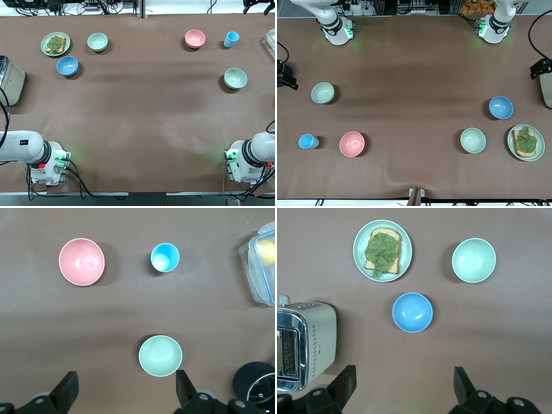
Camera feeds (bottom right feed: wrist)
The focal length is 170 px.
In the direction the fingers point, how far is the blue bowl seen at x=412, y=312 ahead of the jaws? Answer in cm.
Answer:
44.3 centimeters along the approach axis.
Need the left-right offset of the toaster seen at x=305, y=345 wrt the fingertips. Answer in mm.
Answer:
Should be 301 millimeters to the left.
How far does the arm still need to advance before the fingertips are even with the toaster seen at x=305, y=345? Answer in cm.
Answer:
About 29.6 centimeters.
